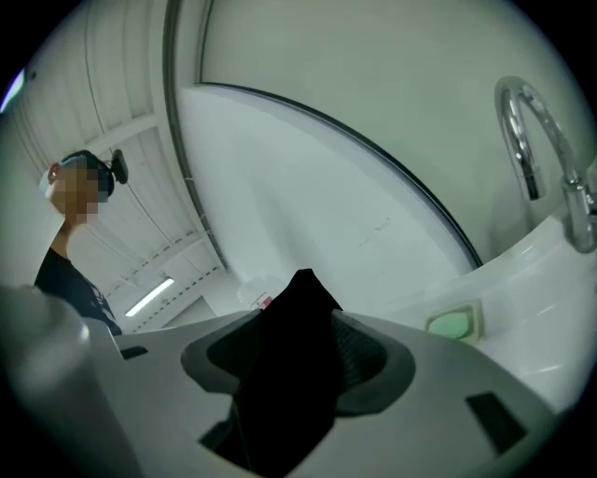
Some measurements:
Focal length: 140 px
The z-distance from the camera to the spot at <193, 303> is 301 cm.
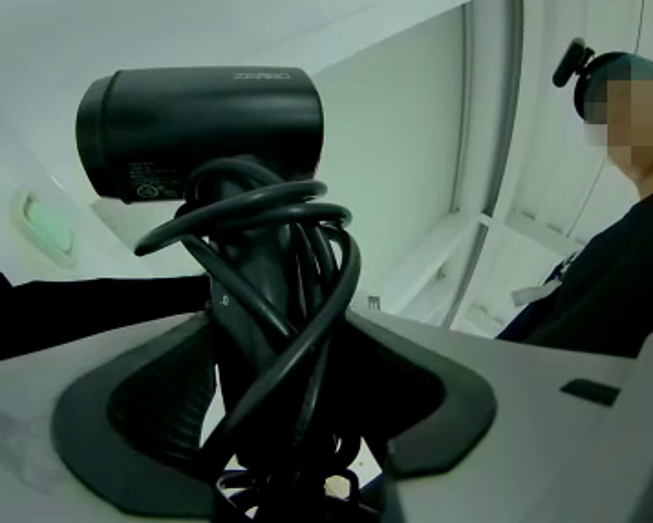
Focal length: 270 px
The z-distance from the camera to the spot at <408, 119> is 112 cm.
